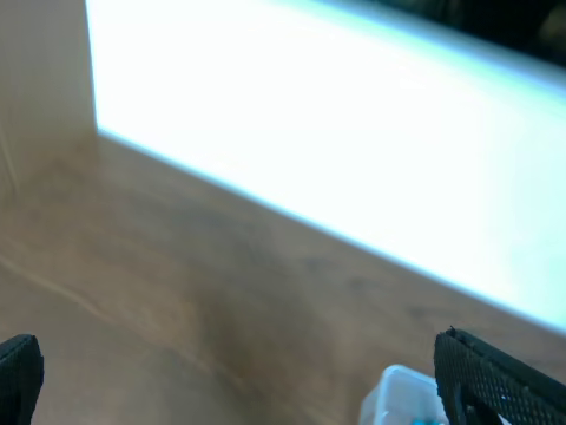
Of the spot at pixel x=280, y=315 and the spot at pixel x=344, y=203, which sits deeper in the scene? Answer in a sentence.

Between the spot at pixel x=280, y=315 and the spot at pixel x=344, y=203, the object deeper in the scene is the spot at pixel x=344, y=203.

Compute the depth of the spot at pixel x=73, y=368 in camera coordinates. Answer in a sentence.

Seen from the camera, the spot at pixel x=73, y=368 lies at a depth of 482 millimetres.

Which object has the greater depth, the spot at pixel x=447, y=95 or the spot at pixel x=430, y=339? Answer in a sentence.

Ranking the spot at pixel x=447, y=95 and the spot at pixel x=430, y=339 by depth, the farther comes out as the spot at pixel x=430, y=339.

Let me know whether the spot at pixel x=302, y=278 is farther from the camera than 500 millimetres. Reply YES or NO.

YES

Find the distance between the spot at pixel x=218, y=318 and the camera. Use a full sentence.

The camera's distance to the spot at pixel x=218, y=318 comes out to 592 millimetres.

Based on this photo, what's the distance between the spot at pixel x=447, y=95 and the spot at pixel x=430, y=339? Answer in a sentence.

The 3D distance between the spot at pixel x=447, y=95 and the spot at pixel x=430, y=339 comes to 398 millimetres.

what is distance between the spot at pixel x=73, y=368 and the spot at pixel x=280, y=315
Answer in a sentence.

The real-world distance between the spot at pixel x=73, y=368 and the spot at pixel x=280, y=315 is approximately 309 millimetres.

